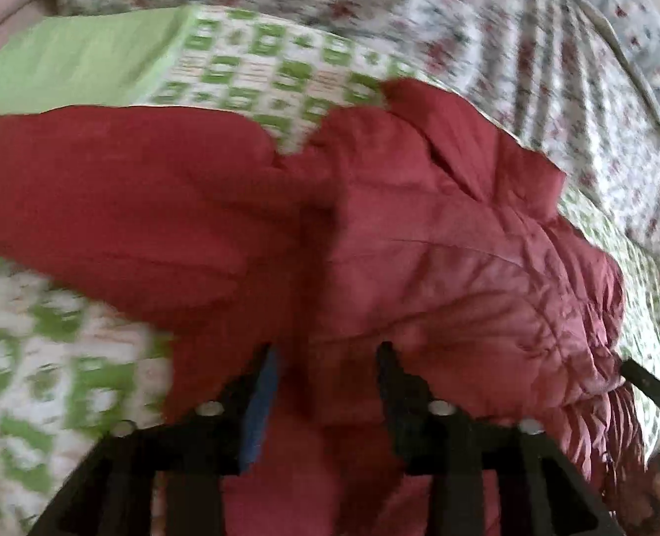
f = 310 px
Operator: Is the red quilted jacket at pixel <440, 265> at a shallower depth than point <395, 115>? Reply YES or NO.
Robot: YES
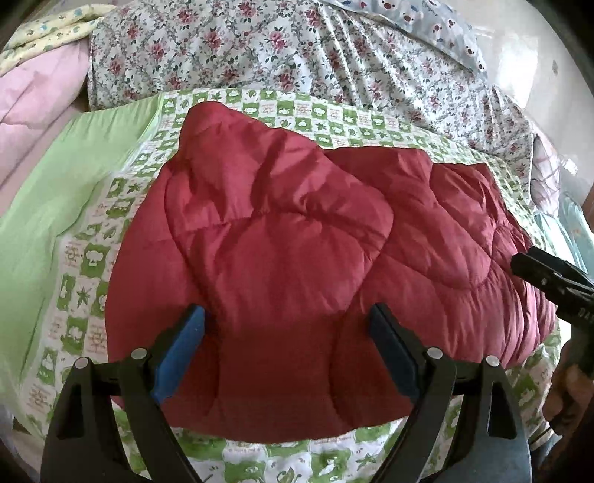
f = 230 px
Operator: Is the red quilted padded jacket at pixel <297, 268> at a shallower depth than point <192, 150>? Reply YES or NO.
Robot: YES
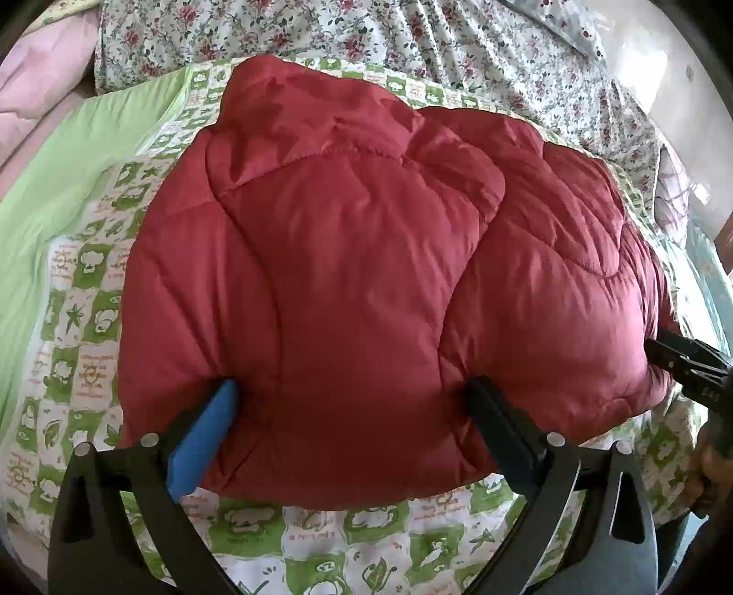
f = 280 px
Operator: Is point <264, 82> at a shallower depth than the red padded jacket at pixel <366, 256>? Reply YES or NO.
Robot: NO
